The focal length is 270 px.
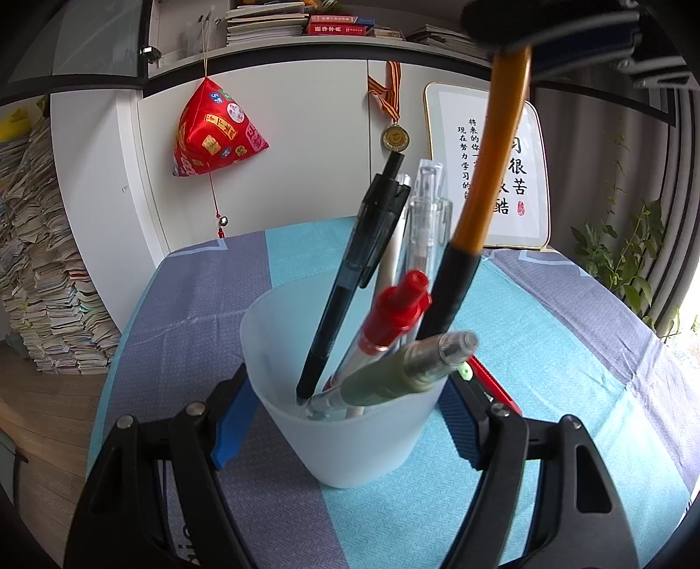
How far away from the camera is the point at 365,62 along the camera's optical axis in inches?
17.06

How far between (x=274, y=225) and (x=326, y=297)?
0.527m

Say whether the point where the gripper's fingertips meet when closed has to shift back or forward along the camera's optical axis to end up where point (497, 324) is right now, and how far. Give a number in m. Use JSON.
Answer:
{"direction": "forward", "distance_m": 0.082}

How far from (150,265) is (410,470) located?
639 mm

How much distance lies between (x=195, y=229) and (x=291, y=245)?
35.8 cm

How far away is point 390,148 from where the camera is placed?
0.557 meters

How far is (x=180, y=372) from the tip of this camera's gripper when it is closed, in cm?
14.7

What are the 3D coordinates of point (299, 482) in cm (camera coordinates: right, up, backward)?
(-2.9, -10.8, -11.6)

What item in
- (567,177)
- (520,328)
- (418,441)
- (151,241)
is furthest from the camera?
(567,177)

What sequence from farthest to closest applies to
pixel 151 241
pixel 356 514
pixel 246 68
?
pixel 151 241 > pixel 246 68 > pixel 356 514

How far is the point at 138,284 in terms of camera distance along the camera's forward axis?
1.649ft

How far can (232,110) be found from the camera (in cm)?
36.6

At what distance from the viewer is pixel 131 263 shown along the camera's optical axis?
0.470 m

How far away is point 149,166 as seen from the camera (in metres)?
0.424

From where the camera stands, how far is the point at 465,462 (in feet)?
0.396

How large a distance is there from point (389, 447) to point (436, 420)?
0.073 metres

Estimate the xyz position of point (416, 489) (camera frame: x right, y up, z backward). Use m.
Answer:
(0.035, -0.110, -0.111)

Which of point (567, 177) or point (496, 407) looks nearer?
point (496, 407)

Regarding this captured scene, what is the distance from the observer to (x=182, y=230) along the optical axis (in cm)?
53.3

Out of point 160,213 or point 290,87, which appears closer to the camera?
point 290,87

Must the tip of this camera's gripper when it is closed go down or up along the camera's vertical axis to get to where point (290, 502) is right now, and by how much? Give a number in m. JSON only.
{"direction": "down", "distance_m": 0.081}

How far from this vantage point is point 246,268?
0.981 ft

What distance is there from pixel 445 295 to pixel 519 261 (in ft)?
0.959

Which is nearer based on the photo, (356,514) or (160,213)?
(356,514)

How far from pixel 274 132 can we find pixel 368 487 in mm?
588

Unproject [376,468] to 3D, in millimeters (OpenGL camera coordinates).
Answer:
(11, -82, -100)

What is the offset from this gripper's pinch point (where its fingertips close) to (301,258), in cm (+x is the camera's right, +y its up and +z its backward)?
(-6.0, 6.7, -18.5)
